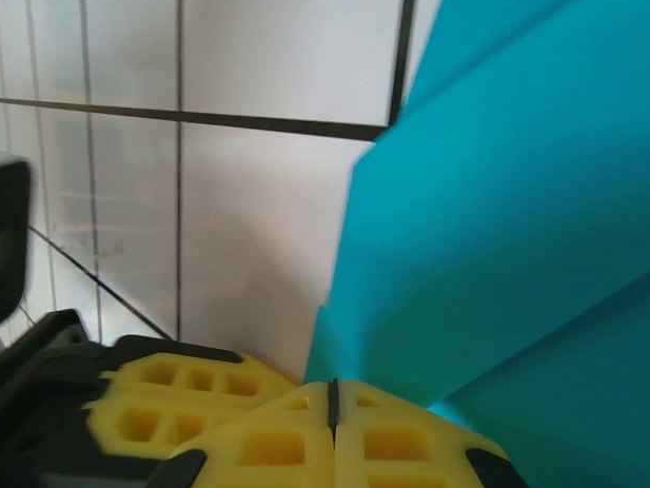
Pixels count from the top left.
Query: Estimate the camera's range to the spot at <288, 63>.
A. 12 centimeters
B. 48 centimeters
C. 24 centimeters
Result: A
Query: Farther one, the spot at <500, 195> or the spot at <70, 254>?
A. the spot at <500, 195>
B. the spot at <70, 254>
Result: B
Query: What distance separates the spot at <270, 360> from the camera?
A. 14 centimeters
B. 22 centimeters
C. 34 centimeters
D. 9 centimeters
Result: A
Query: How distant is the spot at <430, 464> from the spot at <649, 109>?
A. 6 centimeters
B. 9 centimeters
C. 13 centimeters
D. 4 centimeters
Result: A
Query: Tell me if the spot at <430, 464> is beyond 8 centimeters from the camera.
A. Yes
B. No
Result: B
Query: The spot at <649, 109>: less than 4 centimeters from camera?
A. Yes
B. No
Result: B
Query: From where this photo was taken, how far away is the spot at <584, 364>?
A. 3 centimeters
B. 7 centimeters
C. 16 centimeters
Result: B
